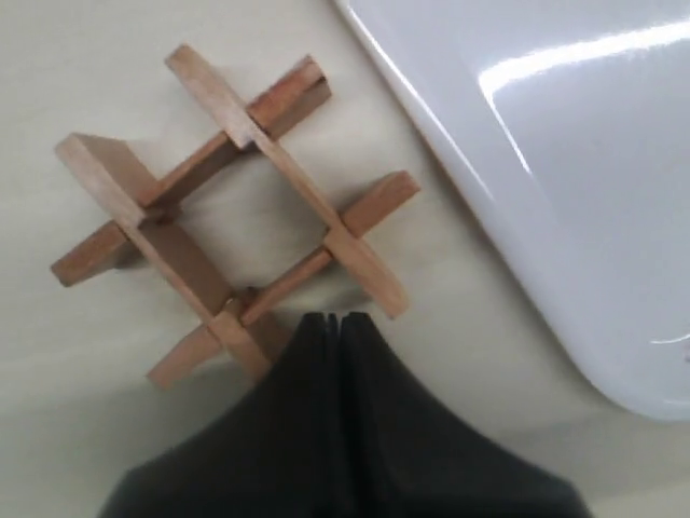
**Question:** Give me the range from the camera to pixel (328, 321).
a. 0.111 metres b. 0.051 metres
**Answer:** a

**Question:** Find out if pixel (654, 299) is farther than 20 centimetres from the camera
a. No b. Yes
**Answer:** a

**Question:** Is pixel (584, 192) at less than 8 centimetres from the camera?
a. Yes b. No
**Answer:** b

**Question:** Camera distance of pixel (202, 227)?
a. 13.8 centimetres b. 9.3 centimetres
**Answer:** a

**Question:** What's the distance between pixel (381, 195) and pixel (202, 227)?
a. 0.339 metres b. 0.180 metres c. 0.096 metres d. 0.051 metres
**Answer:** d

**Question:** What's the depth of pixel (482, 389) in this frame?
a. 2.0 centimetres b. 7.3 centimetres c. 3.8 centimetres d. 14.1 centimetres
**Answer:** d

